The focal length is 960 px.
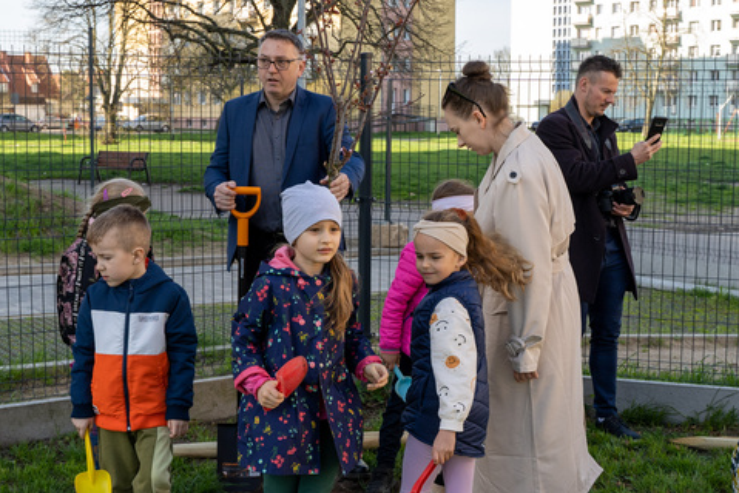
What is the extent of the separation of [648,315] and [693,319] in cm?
47

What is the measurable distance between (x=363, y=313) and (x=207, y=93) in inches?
66.7

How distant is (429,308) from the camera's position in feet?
11.5

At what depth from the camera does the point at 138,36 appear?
21.0m

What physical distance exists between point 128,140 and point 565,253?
3298 millimetres

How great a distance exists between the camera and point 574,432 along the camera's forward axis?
3.91m

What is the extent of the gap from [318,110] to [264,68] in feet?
1.14

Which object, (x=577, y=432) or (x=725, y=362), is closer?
(x=577, y=432)

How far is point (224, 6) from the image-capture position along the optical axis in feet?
75.2

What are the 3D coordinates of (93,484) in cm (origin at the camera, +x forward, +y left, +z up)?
(384, 109, -94)

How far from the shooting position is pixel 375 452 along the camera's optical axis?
205 inches

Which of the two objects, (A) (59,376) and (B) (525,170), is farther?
(A) (59,376)

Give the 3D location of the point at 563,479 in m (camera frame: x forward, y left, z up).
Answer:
(3.86, -0.77, -0.93)

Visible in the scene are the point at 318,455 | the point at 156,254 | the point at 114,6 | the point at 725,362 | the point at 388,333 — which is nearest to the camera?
the point at 318,455

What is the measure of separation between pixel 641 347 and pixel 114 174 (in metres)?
4.01

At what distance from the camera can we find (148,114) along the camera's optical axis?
235 inches

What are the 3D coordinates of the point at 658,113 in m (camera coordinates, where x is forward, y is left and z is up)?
(6.44, -1.93, 0.89)

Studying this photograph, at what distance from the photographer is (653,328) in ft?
26.0

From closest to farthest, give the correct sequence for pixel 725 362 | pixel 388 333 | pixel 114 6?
pixel 388 333 → pixel 725 362 → pixel 114 6

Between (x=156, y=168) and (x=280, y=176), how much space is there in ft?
5.80

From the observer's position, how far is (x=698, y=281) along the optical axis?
9.91 metres

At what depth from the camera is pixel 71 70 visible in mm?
5922

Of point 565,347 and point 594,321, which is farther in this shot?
point 594,321
